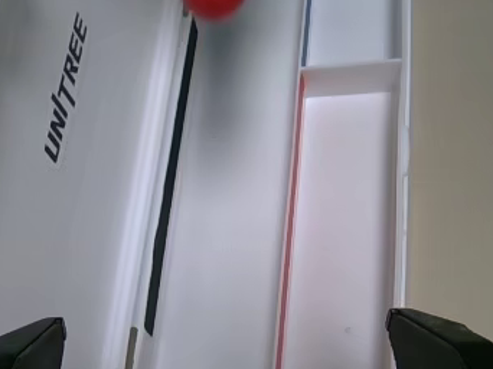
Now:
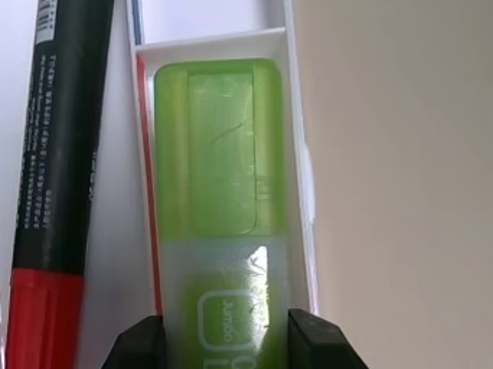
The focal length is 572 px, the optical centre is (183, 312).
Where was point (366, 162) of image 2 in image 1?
[454, 148]
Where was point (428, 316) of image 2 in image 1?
[492, 252]
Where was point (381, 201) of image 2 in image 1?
[462, 173]
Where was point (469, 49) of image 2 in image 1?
out of view
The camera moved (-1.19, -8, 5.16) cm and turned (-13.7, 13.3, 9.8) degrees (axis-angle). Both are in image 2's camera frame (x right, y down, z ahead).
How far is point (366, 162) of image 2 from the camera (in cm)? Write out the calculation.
Match in image 1: (454, 148)
Lens distortion: small
Corrected for the turn = (454, 148) rotated by (13.7, -13.3, -9.8) degrees = (282, -30)
Parallax in y = -30 − 162 = -192 px
Pixels from centre = -30 − 312 = -342 px
Depth = (focal length × move down − pixels from centre × move ahead) ÷ parallax = (572 × (-8) − (-342) × 5.16) ÷ (-192) = (-4576 − (-1764.72)) ÷ (-192) = -2811.28 ÷ (-192) = 14.6 cm
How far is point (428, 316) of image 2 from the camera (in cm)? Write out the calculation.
Match in image 1: (492, 252)
Lens distortion: small
Corrected for the turn = (492, 252) rotated by (13.7, -13.3, -9.8) degrees = (325, 79)
Parallax in y = 79 − 316 = -237 px
Pixels from centre = 79 − 312 = -233 px
Depth = (focal length × move down − pixels from centre × move ahead) ÷ parallax = (572 × (-8) − (-233) × 5.16) ÷ (-237) = (-4576 − (-1202.28)) ÷ (-237) = -3373.72 ÷ (-237) = 14.2 cm
